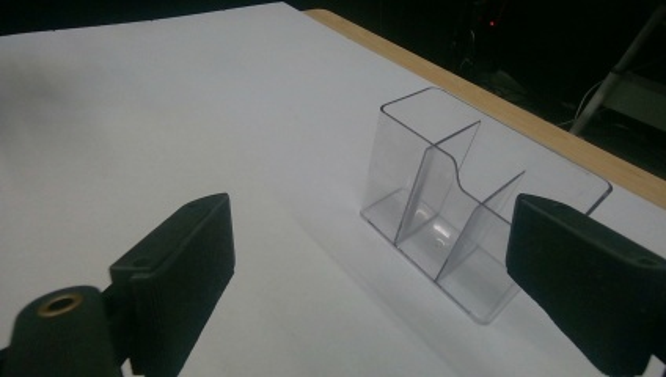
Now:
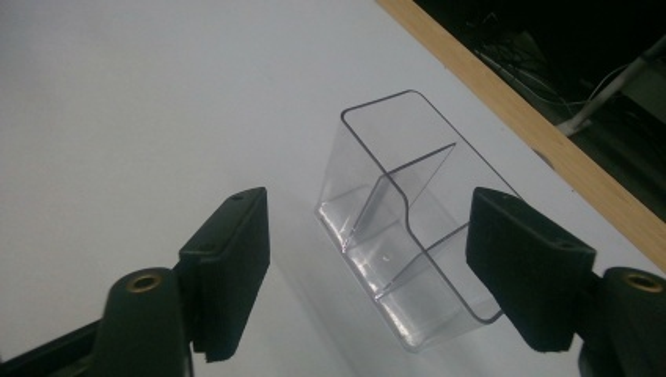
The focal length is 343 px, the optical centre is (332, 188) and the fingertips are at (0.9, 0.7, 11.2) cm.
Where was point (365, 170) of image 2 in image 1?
[408, 152]
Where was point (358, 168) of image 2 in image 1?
[397, 164]
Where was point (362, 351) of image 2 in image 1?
[434, 329]
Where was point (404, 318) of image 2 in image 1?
[467, 294]
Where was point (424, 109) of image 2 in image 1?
[447, 99]
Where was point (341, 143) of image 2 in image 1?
[383, 132]
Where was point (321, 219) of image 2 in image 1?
[368, 221]
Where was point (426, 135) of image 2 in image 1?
[454, 118]
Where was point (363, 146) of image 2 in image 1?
[405, 127]
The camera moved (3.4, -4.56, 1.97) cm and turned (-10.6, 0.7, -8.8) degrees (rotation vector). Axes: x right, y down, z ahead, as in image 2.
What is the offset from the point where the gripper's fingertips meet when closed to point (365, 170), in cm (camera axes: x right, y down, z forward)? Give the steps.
In image 1: (408, 152)
Lens distortion: small
Without the rotation = (408, 152) rotated by (10.6, -0.7, 8.8) degrees = (416, 99)
Parallax in y = 99 - 170 = -71 px
Pixels from centre = 99 - 188 = -89 px
Depth = (focal length * move down - pixels from centre * move ahead) / parallax = (343 * (-4.56) - (-89) * 1.97) / (-71) = (-1564.08 - (-175.33)) / (-71) = -1388.75 / (-71) = 19.6 cm
Right of the camera = (x - centre x) * depth / focal length = (365 - 332) * 19.6 / 343 = 1.9 cm
Down from the camera = (y - centre y) * depth / focal length = (170 - 188) * 19.6 / 343 = -1.0 cm
Offset = (right, down, depth) - fingertips = (1.9, -1.0, 19.6) - (0.9, 0.7, 11.2) = (1.0, -1.7, 8.4) cm
Between the fingers? no
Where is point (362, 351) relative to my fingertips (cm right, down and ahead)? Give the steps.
In image 1: (434, 329)
Lens distortion: small
Without the rotation = (434, 329) rotated by (10.6, -0.7, 8.8) degrees = (407, 272)
Parallax in y = 272 - 351 = -79 px
Pixels from centre = 272 - 188 = 84 px
Depth = (focal length * move down - pixels from centre * move ahead) / parallax = (343 * (-4.56) - 84 * 1.97) / (-79) = (-1564.08 - 165.48) / (-79) = -1729.56 / (-79) = 21.9 cm
Right of the camera = (x - centre x) * depth / focal length = (362 - 332) * 21.9 / 343 = 1.9 cm
Down from the camera = (y - centre y) * depth / focal length = (351 - 188) * 21.9 / 343 = 10.4 cm
Offset = (right, down, depth) - fingertips = (1.9, 10.4, 21.9) - (0.9, 0.7, 11.2) = (1.0, 9.7, 10.7) cm
Between the fingers? no
